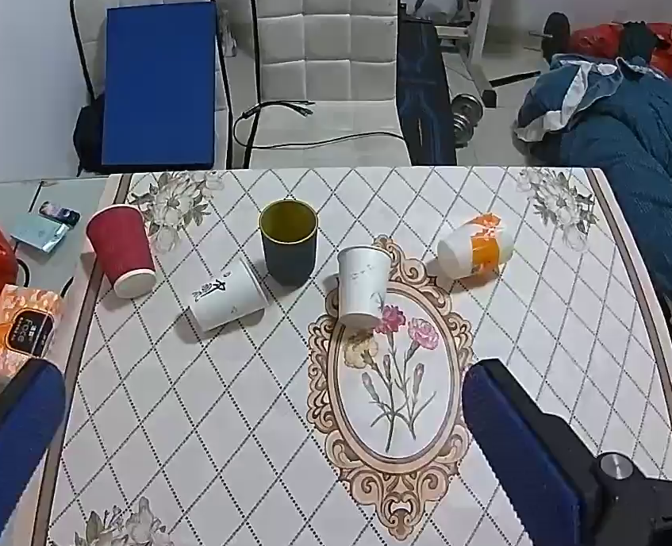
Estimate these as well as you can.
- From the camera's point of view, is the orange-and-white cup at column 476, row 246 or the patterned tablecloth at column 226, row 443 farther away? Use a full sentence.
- Comparing the orange-and-white cup at column 476, row 246 and the patterned tablecloth at column 226, row 443, the more distant object is the orange-and-white cup.
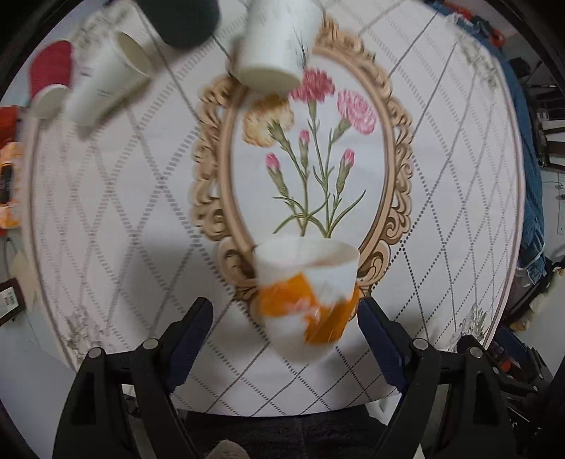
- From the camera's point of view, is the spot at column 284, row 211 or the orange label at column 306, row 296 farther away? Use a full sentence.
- Comparing the spot at column 284, row 211 and the orange label at column 306, row 296, the more distant object is the spot at column 284, row 211.
